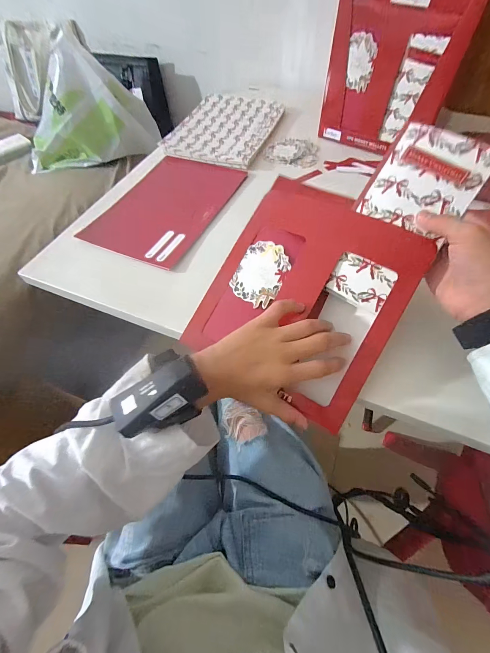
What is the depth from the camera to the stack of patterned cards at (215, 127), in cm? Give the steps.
Opposite edges: (160, 146), (284, 107)
True size across the line of sight ≈ 26.6 cm
Size in the image = √((284 - 160)² + (146 - 107)²) = 130 px
Focal length ≈ 300 px
Distance = focal length × true size / size in the image = 300 × 26.6 / 130 = 61.4 cm
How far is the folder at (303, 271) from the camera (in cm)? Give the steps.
Opposite edges: (419, 233), (314, 424)
True size across the line of sight ≈ 23.4 cm
Size in the image = √((419 - 314)² + (424 - 233)²) = 218 px
Distance = focal length × true size / size in the image = 300 × 23.4 / 218 = 32.2 cm
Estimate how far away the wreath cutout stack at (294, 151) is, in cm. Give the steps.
Opposite edges: (264, 151), (318, 157)
True size across the line of sight ≈ 10.3 cm
Size in the image = √((318 - 264)² + (157 - 151)²) = 54 px
Distance = focal length × true size / size in the image = 300 × 10.3 / 54 = 57.2 cm
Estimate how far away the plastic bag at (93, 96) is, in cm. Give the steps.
Opposite edges: (65, 25), (65, 169)
True size across the line of sight ≈ 34.2 cm
Size in the image = 169 - 25 = 144 px
Distance = focal length × true size / size in the image = 300 × 34.2 / 144 = 71.2 cm
